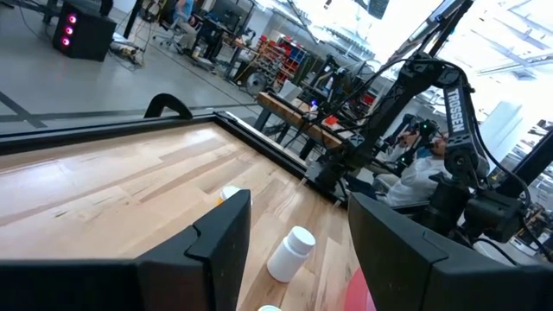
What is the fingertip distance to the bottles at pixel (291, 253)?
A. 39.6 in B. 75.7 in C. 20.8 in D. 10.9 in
D
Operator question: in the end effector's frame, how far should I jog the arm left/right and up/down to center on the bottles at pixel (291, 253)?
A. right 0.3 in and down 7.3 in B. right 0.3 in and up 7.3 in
A
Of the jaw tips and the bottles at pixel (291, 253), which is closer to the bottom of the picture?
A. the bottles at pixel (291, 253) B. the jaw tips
A
